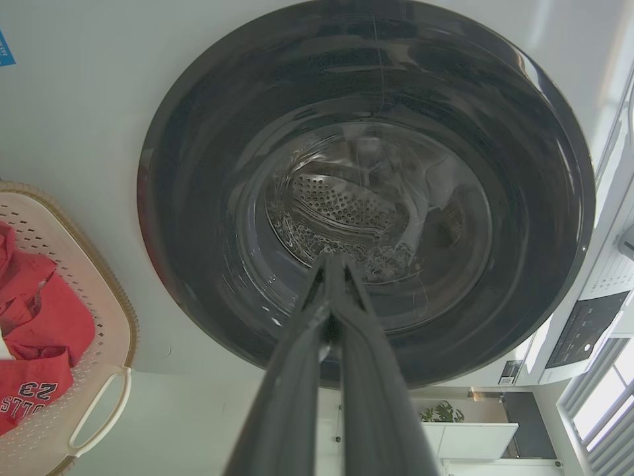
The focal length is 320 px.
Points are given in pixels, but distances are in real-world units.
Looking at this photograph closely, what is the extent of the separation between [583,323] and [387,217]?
0.349 meters

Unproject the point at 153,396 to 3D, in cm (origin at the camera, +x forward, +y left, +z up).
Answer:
(75.8, 39.3, -38.2)

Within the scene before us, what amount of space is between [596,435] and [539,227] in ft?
8.556

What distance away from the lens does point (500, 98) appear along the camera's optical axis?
0.263 metres

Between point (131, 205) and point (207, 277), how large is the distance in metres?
0.123

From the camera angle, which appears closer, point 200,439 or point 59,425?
point 59,425

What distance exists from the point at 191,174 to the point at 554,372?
2.100 feet

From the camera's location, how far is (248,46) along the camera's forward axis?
0.890 ft

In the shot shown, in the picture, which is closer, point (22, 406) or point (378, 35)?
point (378, 35)

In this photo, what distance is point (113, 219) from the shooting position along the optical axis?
1.318 feet

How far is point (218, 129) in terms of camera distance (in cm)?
31.8

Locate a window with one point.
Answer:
(625, 390)

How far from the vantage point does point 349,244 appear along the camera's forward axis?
43.0cm

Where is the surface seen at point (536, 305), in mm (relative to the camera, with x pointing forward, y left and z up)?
(343, -246, -76)

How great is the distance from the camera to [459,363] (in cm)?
42.3

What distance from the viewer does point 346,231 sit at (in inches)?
16.52

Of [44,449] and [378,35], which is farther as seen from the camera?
[44,449]

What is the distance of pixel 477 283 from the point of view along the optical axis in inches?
14.64
